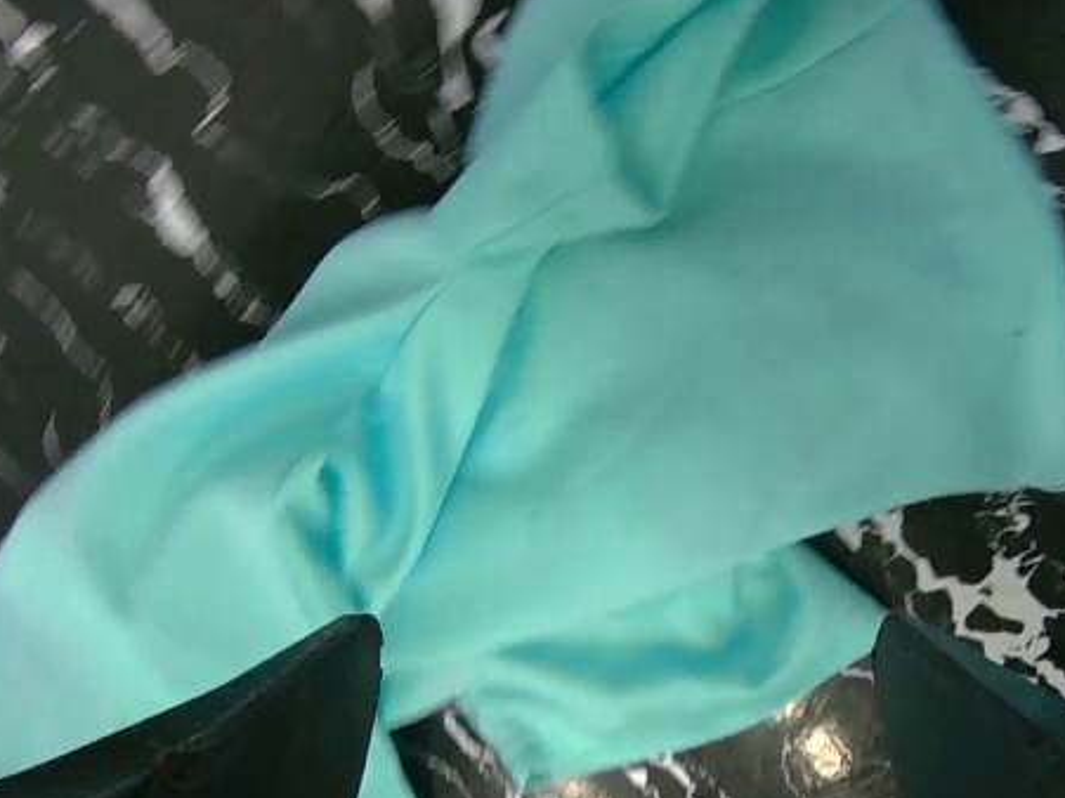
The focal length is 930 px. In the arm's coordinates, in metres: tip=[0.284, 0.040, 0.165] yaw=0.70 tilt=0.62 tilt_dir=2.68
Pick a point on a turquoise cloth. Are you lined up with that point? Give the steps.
Turquoise cloth: pixel (733, 298)
Where the gripper would land if lowered vertically: (742, 468)
Gap right in the image ≈ -0.003 m
Gap up in the image ≈ 0.046 m
Image right, in the arm's axes = (cos(yaw), sin(yaw)) = (cos(0.70), sin(0.70)) = (0.765, 0.644)
Image up, in the arm's axes = (-sin(yaw), cos(yaw)) = (-0.644, 0.765)
Move = gap right * image right + gap up * image up = -0.003 * (0.765, 0.644) + 0.046 * (-0.644, 0.765) = (-0.032, 0.033) m
Target = tip + move = (0.284, 0.040) + (-0.032, 0.033) = (0.252, 0.073) m
Length of the move = sqrt((-0.032)^2 + 0.033^2) = 0.046 m
Lined up (within 0.02 m)? 0.046 >= 0.02, so no
